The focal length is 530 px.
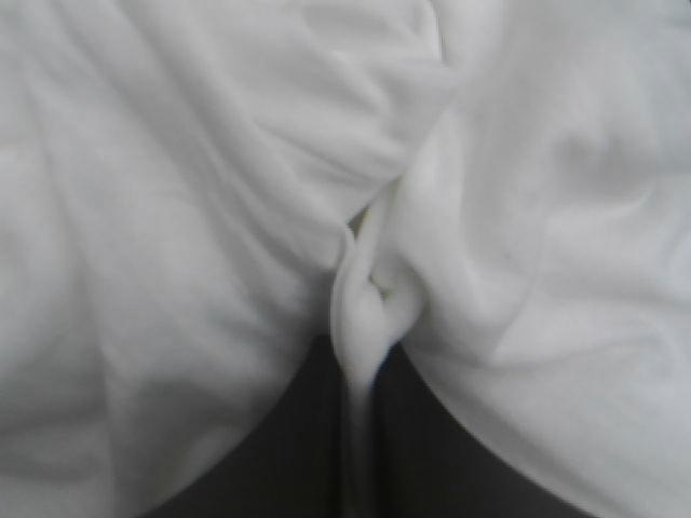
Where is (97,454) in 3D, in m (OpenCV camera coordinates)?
(-0.049, 0.044, 0.107)

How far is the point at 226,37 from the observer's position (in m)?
0.099

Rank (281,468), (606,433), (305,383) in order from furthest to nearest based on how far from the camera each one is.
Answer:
(606,433), (305,383), (281,468)

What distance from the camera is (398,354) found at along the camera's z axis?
0.106 m

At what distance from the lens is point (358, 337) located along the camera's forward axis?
104 mm

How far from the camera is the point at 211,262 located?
106 mm

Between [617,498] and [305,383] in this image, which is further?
[617,498]

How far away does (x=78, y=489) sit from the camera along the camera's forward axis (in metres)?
0.107

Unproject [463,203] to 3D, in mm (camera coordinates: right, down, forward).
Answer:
(25, -6, 111)

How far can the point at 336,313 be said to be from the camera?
10.5cm

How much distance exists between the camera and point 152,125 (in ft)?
0.334

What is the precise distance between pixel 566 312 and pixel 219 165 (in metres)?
0.081

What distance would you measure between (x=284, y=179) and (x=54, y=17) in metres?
0.049

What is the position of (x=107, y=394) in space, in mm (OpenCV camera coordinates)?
(-46, 31, 104)

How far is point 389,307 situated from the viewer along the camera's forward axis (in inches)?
4.22

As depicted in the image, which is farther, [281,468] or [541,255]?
[541,255]

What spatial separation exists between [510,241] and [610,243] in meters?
0.026

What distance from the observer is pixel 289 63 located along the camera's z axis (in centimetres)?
10.1

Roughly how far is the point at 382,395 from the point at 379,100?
5.5 cm

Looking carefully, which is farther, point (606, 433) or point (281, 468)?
point (606, 433)

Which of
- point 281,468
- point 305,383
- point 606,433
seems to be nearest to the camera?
point 281,468

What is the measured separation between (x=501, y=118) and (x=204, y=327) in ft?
0.245
